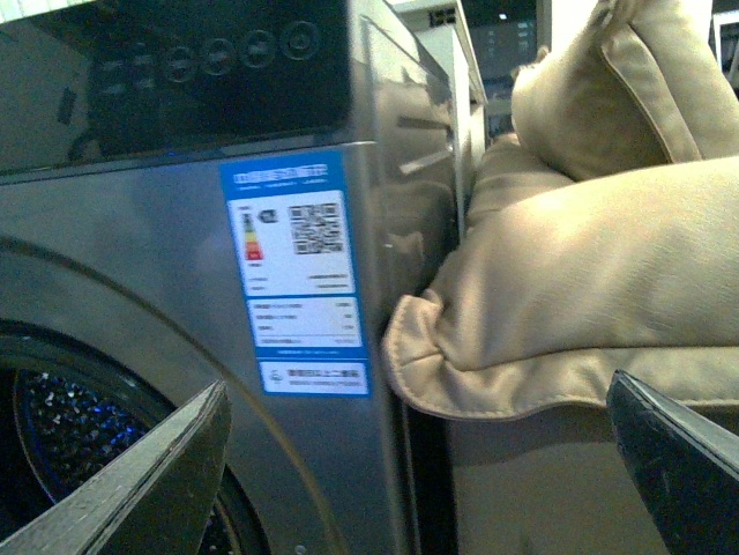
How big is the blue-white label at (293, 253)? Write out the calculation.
True size ≈ 13.2 cm
Endpoints: (280, 157), (314, 394)
Apparent size = √((314 − 280)² + (394 − 157)²) = 239 px
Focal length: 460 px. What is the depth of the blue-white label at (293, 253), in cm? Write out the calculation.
Depth = focal length × true size ÷ apparent size = 460 × 13.2 ÷ 239 = 25.4 cm
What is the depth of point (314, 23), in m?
0.208
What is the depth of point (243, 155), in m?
0.231
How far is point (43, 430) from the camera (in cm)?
57.1
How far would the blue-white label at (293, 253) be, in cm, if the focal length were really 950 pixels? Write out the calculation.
Depth = focal length × true size ÷ apparent size = 950 × 13.2 ÷ 239 = 52.5 cm
